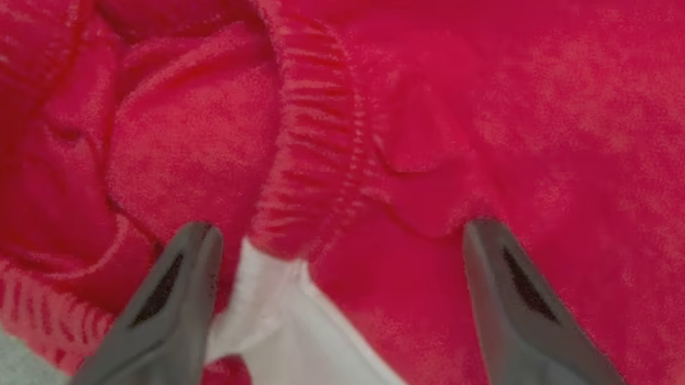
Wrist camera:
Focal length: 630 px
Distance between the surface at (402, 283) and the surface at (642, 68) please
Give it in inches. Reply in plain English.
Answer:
Going straight from the surface at (402, 283) to the surface at (642, 68) covers 2.1 inches.
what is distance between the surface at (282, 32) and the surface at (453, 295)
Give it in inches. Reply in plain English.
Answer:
A string stretched from the surface at (282, 32) to the surface at (453, 295) would measure 2.1 inches.
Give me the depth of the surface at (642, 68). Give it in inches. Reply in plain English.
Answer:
The camera sees the surface at (642, 68) at a depth of 4.1 inches.
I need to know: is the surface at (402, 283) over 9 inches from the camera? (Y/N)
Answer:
N
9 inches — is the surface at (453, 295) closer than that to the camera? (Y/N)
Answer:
Y
